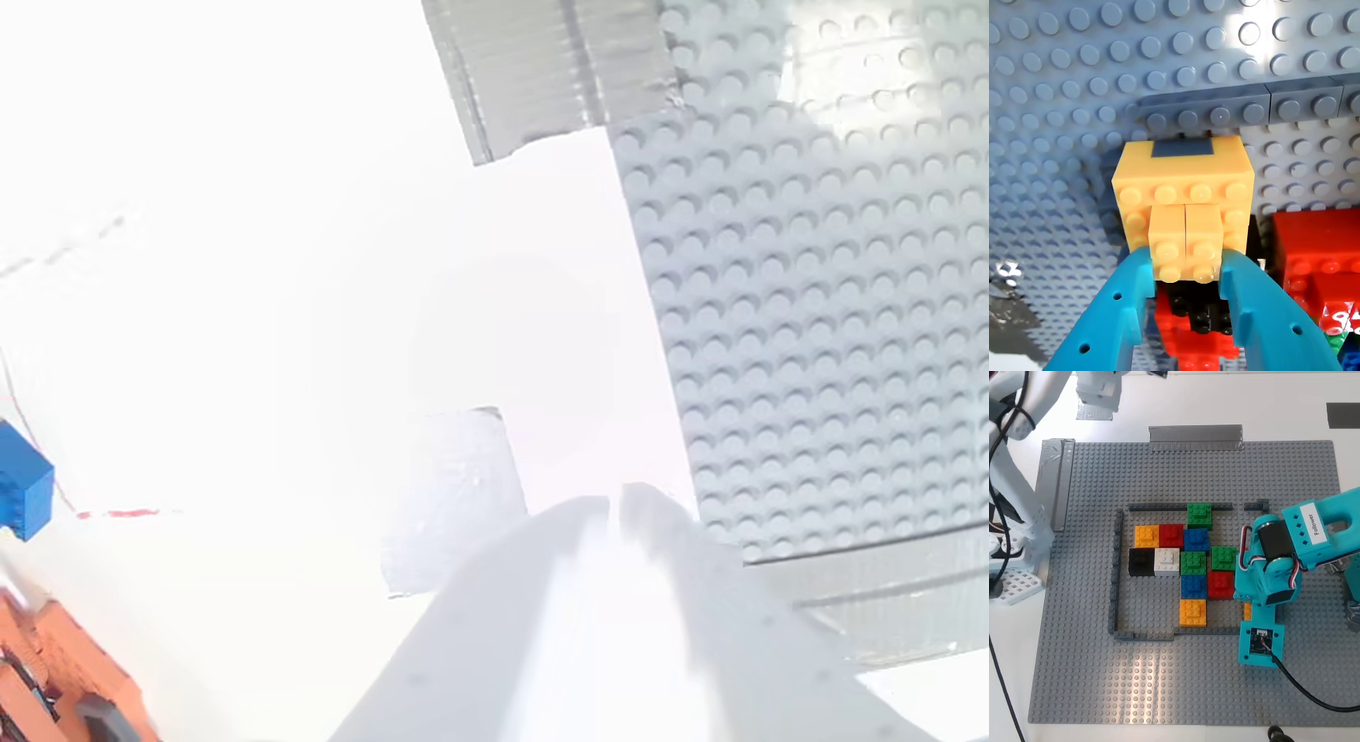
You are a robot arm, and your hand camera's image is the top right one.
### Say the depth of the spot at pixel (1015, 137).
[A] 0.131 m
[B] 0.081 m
B

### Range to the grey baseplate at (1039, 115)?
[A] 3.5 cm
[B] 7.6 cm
B

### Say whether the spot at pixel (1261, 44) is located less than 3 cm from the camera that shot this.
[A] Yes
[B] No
B

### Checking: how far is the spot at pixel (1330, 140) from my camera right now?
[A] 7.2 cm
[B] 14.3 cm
A

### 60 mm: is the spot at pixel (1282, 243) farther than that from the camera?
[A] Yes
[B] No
A

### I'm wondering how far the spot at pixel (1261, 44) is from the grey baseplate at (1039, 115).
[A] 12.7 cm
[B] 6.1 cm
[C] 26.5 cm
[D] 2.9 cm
B

